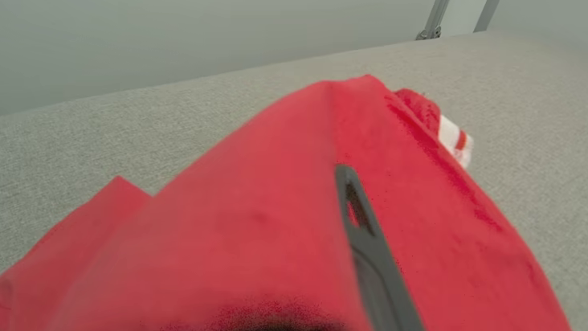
pixel (x=549, y=198) observed depth: 272 mm.
pixel (x=211, y=119) depth: 306 mm.
sensor-to-pixel (x=559, y=122) distance: 370 mm.
spatial distance pixel (x=549, y=198) to pixel (x=560, y=235): 38 mm.
farther one between pixel (x=307, y=41) and pixel (x=496, y=108): Pixel (x=307, y=41).
estimated 3D distance, pixel (x=211, y=119) to pixel (x=496, y=108): 271 mm.
